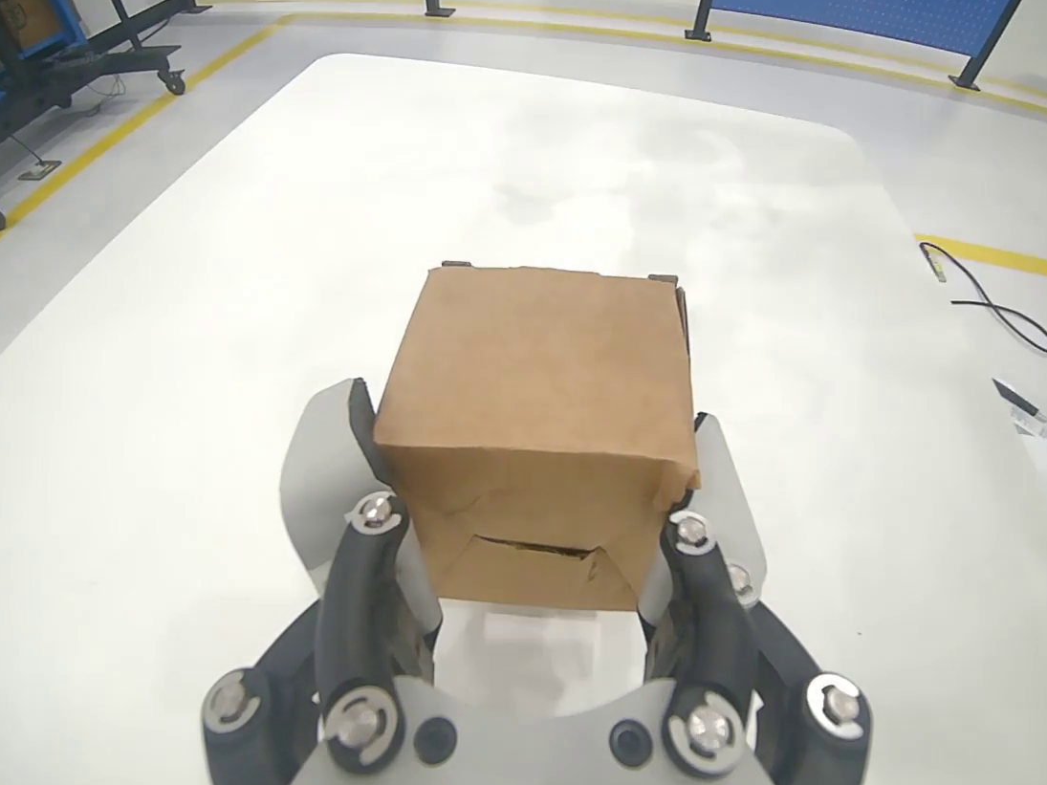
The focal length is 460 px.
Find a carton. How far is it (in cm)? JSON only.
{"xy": [535, 376], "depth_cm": 11.5}
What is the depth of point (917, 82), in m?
2.185
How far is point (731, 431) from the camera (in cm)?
24.3
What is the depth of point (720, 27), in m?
2.315
